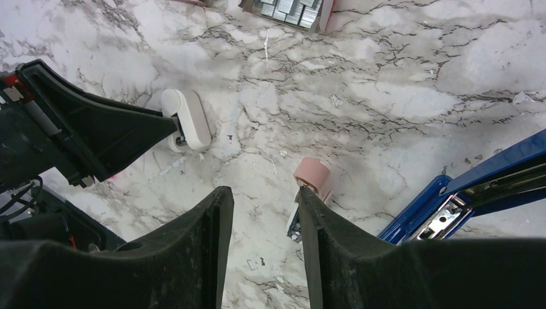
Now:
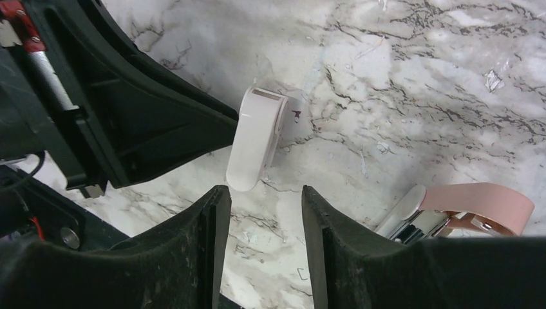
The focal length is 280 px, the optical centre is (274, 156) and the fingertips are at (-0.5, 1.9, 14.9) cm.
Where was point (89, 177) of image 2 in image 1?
[81, 174]
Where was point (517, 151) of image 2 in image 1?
[363, 146]
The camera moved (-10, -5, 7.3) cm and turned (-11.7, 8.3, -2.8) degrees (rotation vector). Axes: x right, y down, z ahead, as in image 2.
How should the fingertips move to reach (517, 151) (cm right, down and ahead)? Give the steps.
Same point in image 1: (363, 146)
Lens distortion: small
With the camera's turn undone = (363, 146) rotated by (11.7, -8.3, 2.8) degrees = (323, 92)
Parallax in x = 323 - 517 = -194 px
Pixels from centre = 323 - 274 = 49 px
Depth = (focal length * move right - pixels from centre * move ahead) / parallax = (280 * (-10) - 49 * 7.3) / (-194) = (-2800 - 357.7) / (-194) = -3157.7 / (-194) = 16.3 cm
Right of the camera ≈ 14.4 cm
Down from the camera ≈ -0.3 cm
From the fingertips = (right, down, depth) - fingertips = (14.4, -0.3, 16.3) - (-0.5, 1.9, 14.9) = (14.9, -2.2, 1.4) cm
Would closing now pinch that exact spot? no
